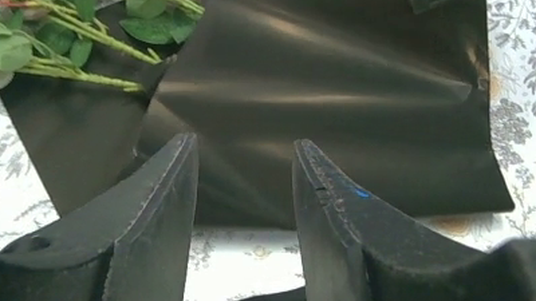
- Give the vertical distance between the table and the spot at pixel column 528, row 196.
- Its height is 0.0 cm.
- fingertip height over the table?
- I'd estimate 24.5 cm.
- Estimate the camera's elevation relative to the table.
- It's 37.8 cm up.
